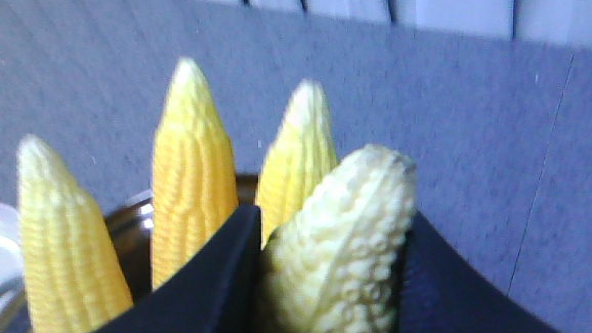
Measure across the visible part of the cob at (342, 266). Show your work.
Physical size ≈ 2.5 cm
Edges: (263, 254), (394, 274)
Size in pixels = √((394 − 263)² + (274 − 254)²) = 133 px
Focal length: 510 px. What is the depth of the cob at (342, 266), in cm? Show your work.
Depth = focal length × physical size ÷ size in pixels = 510 × 2.5 ÷ 133 = 9.6 cm
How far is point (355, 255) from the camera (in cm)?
9.2
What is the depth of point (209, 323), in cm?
6.9
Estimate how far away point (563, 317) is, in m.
0.33
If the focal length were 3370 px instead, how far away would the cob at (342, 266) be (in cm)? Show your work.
Depth = focal length × physical size ÷ size in pixels = 3370 × 2.5 ÷ 133 = 63.3 cm
